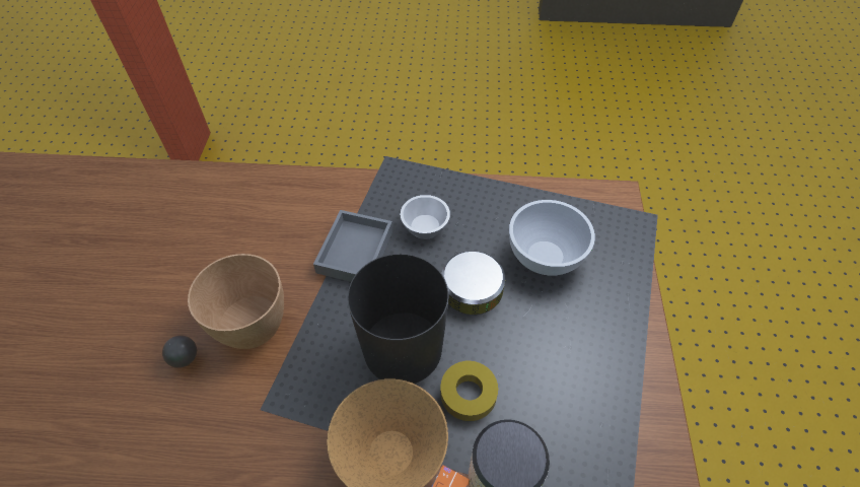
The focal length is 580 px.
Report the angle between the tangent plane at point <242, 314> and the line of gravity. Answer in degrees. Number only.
90
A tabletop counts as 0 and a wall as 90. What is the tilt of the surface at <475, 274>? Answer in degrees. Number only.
0
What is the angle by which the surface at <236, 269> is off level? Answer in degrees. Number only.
83
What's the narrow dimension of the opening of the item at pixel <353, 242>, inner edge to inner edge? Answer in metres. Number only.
0.071
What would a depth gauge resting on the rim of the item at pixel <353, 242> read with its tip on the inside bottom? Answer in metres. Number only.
0.018
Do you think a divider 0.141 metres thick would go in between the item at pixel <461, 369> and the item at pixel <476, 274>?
Nope.
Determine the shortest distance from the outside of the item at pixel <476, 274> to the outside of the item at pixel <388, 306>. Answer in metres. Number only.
0.034
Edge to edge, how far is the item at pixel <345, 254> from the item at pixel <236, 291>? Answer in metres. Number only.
0.059
